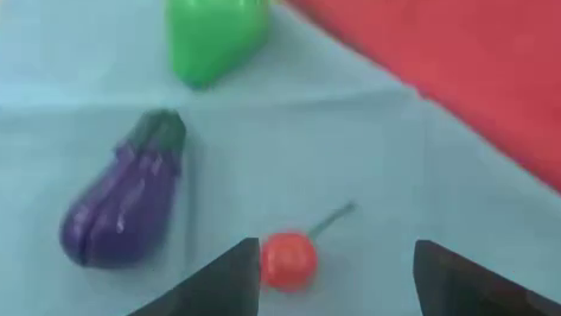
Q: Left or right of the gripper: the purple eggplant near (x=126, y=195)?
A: Left.
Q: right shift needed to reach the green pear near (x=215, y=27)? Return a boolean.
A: False
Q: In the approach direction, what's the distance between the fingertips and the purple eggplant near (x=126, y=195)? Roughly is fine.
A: About 0.04 metres.
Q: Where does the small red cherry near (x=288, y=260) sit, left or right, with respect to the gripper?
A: Left.
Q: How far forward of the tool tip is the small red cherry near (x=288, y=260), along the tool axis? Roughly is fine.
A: About 0.04 metres.
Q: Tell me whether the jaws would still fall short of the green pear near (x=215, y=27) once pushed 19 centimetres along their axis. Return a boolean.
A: False
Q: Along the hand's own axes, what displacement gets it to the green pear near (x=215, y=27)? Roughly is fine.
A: Left 0.05 metres; up 0.07 metres; forward 0.10 metres.
